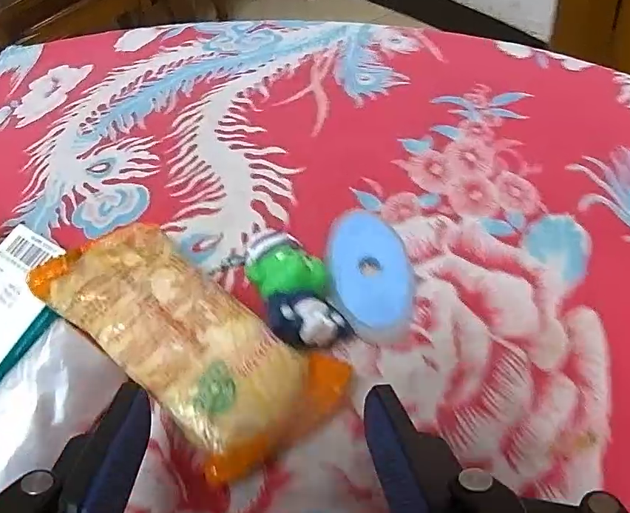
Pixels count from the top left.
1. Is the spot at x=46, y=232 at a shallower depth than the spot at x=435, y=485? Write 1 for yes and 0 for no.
0
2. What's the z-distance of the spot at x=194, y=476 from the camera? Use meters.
0.121 metres
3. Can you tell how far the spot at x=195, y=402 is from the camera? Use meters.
0.113 metres
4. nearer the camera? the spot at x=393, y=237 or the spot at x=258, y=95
the spot at x=393, y=237
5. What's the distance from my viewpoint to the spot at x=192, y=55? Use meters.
0.267 metres
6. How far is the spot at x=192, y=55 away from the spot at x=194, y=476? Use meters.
0.248 metres
